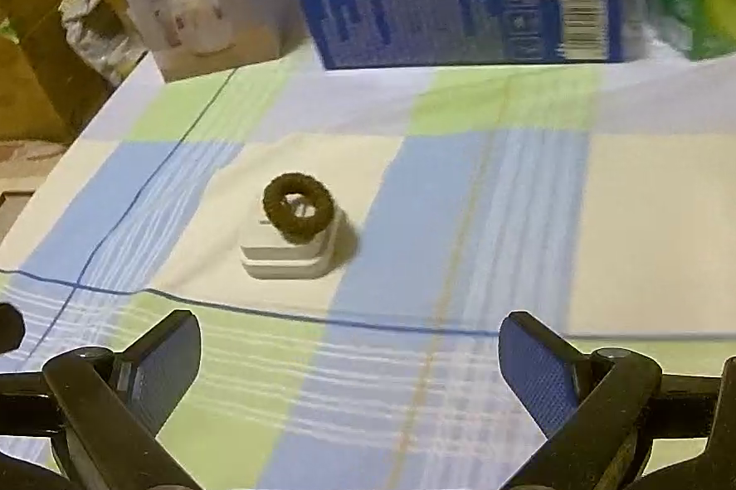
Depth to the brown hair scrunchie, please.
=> 15.7 inches
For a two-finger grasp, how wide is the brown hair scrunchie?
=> 1.6 inches
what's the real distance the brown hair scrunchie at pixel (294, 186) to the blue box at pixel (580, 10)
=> 10.6 inches
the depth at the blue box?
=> 18.3 inches
